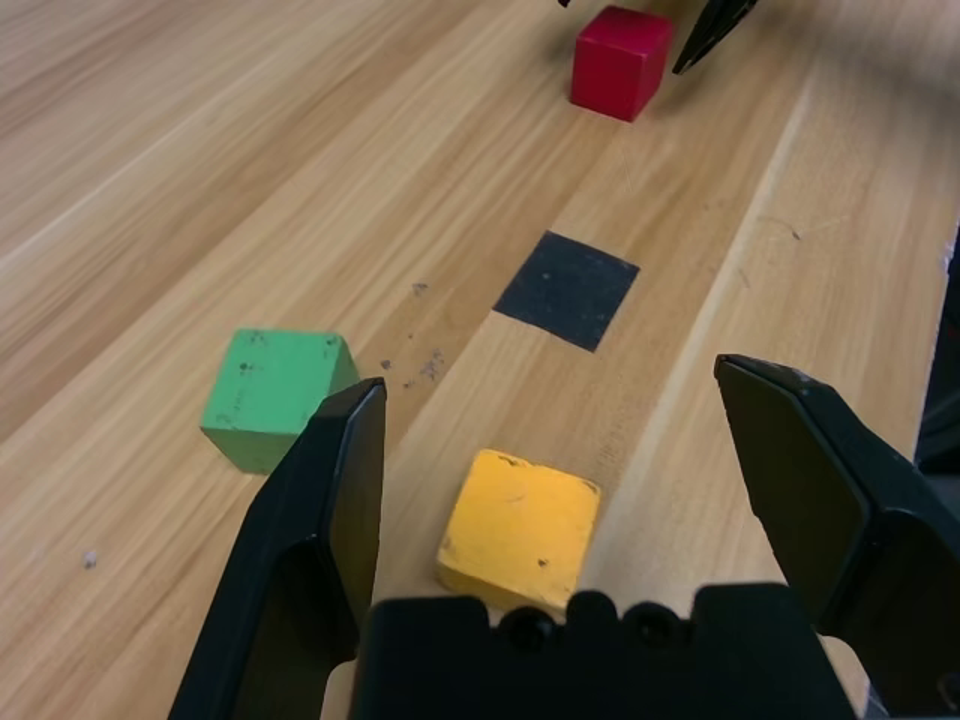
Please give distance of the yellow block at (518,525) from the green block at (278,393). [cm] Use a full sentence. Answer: The straight-line distance between the yellow block at (518,525) and the green block at (278,393) is 9.0 cm.
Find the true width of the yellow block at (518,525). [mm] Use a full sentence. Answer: From the image, the width of the yellow block at (518,525) is estimated at 39 mm.
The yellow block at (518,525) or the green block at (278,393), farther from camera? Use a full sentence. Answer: Of the yellow block at (518,525) and the green block at (278,393), the one with the larger depth is the green block.
